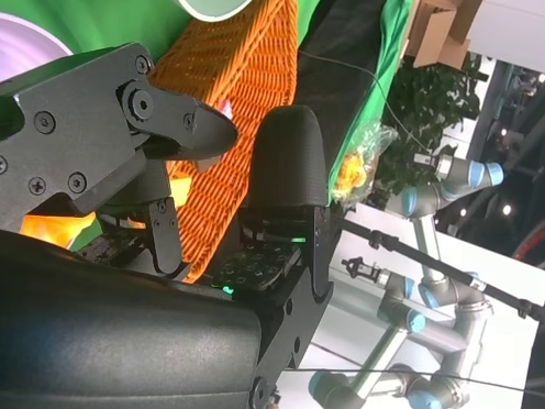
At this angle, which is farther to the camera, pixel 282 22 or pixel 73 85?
pixel 282 22

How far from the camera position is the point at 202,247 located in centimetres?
45.9

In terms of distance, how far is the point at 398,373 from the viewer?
5.229 feet

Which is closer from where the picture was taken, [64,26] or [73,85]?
[73,85]

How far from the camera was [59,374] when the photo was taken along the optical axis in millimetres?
62

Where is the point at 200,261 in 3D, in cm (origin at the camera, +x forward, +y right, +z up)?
(45.4, -7.7, -6.0)

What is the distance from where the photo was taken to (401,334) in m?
1.486

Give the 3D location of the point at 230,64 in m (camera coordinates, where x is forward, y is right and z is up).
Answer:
(0.350, -0.035, 0.115)

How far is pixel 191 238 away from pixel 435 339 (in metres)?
1.471

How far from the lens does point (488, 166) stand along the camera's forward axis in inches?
49.01

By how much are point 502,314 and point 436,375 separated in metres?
0.485

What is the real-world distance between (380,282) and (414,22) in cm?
121.1

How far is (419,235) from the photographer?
175.6 cm

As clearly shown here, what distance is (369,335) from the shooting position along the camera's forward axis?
1930 mm

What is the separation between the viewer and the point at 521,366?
1.765m

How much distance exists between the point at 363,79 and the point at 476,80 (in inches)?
123.04

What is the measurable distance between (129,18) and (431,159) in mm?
1105

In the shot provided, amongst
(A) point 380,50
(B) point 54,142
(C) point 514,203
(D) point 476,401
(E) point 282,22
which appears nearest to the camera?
(B) point 54,142

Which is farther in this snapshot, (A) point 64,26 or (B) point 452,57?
(B) point 452,57

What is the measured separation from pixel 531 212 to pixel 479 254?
3.094 meters

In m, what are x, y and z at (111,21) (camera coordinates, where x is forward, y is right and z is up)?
(0.320, -0.121, 0.137)

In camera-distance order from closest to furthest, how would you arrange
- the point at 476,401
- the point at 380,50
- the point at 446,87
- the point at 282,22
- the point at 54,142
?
the point at 54,142 → the point at 282,22 → the point at 380,50 → the point at 476,401 → the point at 446,87

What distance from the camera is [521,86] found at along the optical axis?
14.842 ft
